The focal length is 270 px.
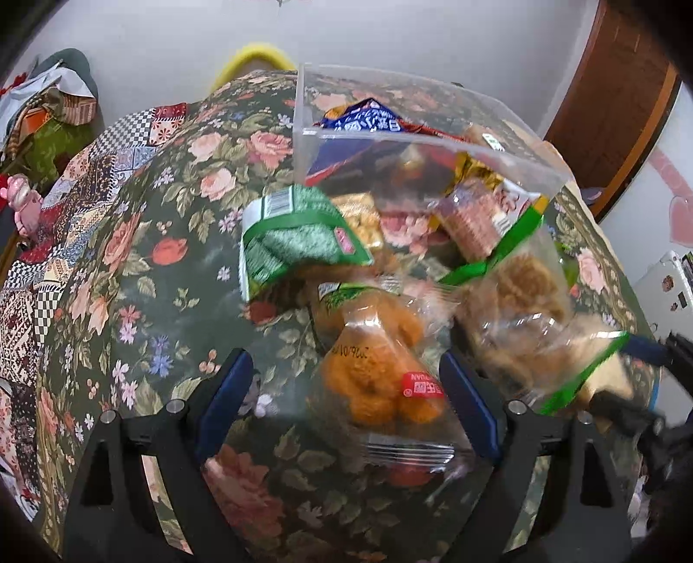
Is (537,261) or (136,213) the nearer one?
(537,261)

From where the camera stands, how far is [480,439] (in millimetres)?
65

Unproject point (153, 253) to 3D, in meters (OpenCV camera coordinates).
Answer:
(-0.141, -0.019, 0.156)

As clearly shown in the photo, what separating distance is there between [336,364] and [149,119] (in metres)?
0.830

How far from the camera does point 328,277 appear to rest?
0.130 m

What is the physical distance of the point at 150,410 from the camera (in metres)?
0.103

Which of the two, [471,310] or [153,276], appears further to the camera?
[153,276]

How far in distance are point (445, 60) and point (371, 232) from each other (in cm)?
158.6

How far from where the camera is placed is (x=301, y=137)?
131mm

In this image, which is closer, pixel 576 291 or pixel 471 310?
pixel 471 310

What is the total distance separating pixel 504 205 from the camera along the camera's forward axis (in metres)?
0.162

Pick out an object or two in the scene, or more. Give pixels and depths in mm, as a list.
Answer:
- blue packet (368, 124): 169 mm

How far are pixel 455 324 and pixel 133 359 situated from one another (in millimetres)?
193

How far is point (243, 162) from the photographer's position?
212 mm

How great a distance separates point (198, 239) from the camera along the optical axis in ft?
0.568

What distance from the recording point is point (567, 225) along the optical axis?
229 mm

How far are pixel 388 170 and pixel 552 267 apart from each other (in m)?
0.116

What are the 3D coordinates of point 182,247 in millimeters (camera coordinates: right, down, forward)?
(-120, -23, 167)
